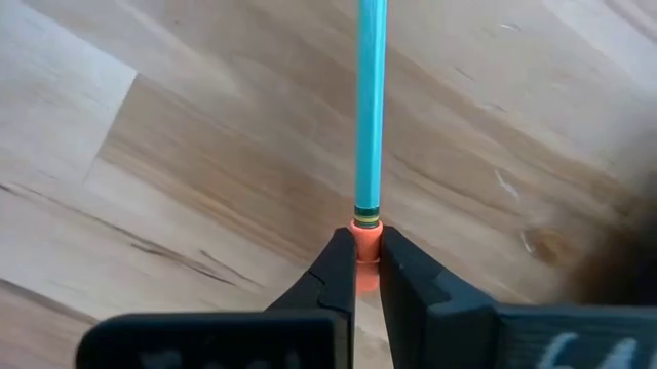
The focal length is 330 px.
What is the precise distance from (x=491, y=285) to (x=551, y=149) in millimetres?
64

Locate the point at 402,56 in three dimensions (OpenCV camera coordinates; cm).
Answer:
(2.4, -4.7, 12.0)

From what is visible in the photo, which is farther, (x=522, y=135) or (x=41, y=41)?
(x=522, y=135)

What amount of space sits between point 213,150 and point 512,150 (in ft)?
0.38

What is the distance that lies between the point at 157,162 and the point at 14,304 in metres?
0.08

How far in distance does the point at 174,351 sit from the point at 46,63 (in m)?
0.12

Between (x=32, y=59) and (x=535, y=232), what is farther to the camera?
(x=535, y=232)

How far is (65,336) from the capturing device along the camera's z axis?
0.445ft

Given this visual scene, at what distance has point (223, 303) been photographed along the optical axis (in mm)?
139

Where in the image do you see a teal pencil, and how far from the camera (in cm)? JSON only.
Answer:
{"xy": [371, 103], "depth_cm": 9.4}

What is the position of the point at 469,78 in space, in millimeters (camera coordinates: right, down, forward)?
(50, -40, 124)

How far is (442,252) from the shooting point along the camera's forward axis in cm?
14.3

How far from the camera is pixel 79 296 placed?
132mm

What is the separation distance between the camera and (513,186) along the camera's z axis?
138mm

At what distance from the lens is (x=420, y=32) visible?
0.388 feet

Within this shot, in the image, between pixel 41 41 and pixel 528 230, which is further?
pixel 528 230

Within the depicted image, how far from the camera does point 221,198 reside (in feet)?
0.42

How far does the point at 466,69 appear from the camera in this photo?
0.404 feet
